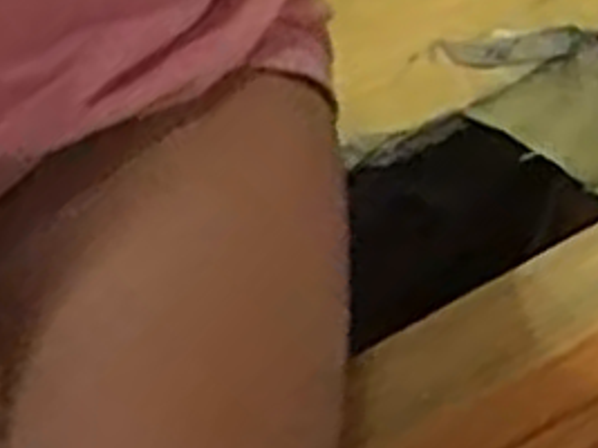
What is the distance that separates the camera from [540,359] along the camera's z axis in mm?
330

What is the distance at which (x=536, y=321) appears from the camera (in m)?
0.34

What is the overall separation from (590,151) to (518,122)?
0.02 m

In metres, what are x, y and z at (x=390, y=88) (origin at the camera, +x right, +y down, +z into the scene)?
(0.027, -0.040, 0.427)

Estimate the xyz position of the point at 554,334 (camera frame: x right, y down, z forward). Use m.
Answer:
(0.058, 0.025, 0.335)

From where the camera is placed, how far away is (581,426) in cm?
31.4

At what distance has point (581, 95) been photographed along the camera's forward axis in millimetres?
409

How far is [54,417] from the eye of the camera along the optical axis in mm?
238

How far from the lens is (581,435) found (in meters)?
0.31

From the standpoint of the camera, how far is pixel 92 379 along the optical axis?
23.9cm

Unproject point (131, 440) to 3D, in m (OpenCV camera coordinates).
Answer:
(-0.026, 0.034, 0.235)

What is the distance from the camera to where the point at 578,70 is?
1.352 feet

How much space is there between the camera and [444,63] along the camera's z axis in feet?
1.39
